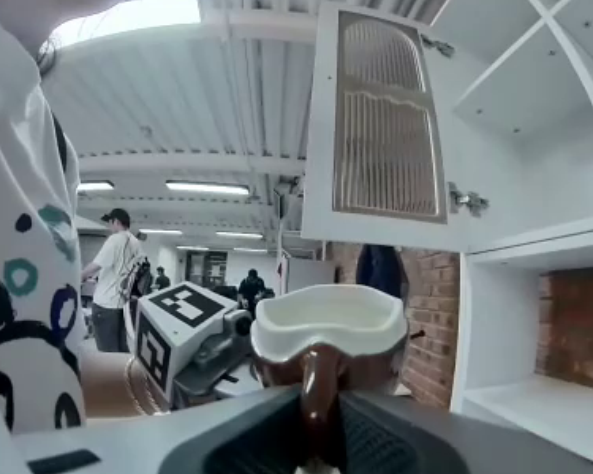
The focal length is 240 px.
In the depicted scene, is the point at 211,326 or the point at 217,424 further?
the point at 211,326

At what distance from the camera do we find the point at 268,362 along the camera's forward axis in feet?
0.341

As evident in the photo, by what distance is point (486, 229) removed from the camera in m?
0.388

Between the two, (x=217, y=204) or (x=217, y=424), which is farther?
(x=217, y=204)

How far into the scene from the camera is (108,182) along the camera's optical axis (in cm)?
349.1

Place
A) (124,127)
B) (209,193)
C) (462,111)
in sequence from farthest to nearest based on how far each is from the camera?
(209,193) > (124,127) > (462,111)

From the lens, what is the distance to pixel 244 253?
447.3cm

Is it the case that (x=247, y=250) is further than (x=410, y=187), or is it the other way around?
(x=247, y=250)

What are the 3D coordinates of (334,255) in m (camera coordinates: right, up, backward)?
(0.462, -0.218, -2.871)

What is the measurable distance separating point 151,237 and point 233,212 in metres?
1.788

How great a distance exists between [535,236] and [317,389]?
36.1cm

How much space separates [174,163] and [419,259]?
11.213 feet

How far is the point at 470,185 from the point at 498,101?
203 mm

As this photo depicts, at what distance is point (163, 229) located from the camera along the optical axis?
4.254m

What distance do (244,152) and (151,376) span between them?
3.392 metres

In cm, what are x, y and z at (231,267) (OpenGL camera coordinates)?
(-122.1, -56.3, -438.7)

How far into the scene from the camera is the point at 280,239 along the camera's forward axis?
132.29 inches

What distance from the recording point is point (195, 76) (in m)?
1.947

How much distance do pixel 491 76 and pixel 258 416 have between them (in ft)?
1.917

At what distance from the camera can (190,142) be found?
3069 millimetres

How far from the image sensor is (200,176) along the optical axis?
3.670m

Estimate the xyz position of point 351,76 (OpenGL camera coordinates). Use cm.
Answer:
(10.8, 33.6, -44.7)

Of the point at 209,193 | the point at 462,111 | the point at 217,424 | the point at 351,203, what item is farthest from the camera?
the point at 209,193
